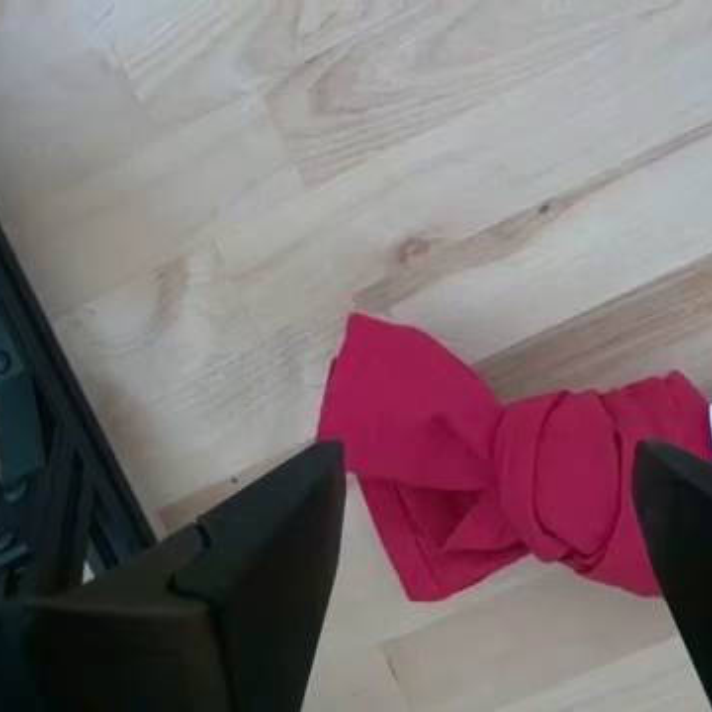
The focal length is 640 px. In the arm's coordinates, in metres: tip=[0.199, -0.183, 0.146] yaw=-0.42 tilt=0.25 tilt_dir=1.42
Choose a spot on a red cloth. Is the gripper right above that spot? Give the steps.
Red cloth: pixel (495, 483)
Where the gripper would land: (488, 366)
Offset right in the image ≈ 0.002 m
Offset up in the image ≈ -0.037 m
Image right, in the arm's axes = (cos(yaw), sin(yaw)) = (cos(-0.42), sin(-0.42)) = (0.913, -0.408)
Image up, in the arm's axes = (-sin(yaw), cos(yaw)) = (0.408, 0.913)
Move = offset right · image right + offset up · image up = 0.002 · (0.913, -0.408) + (-0.037) · (0.408, 0.913) = (-0.013, -0.035) m
Goal = tip + move = (0.199, -0.183) + (-0.013, -0.035) = (0.186, -0.218) m
Distance to move = √((-0.013)² + (-0.035)²) = 0.037 m
Lined up (within 0.02 m)? 0.037 ≥ 0.02, so no
